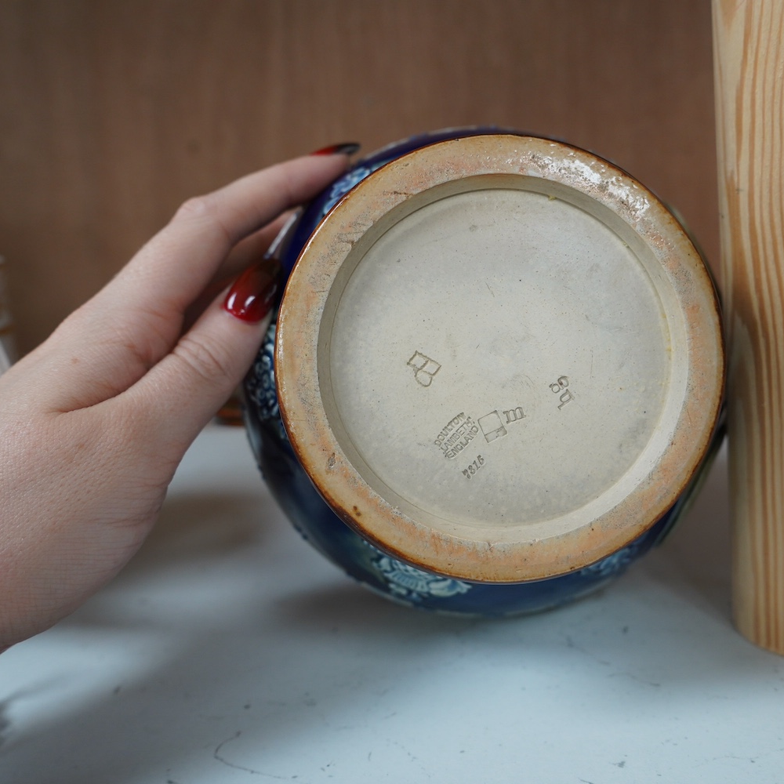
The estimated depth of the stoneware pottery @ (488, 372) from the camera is 311 millimeters.
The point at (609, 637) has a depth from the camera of 353 millimeters.
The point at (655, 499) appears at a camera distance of 303 millimeters.
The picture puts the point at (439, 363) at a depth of 310 millimeters.
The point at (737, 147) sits 319 millimeters from the camera.
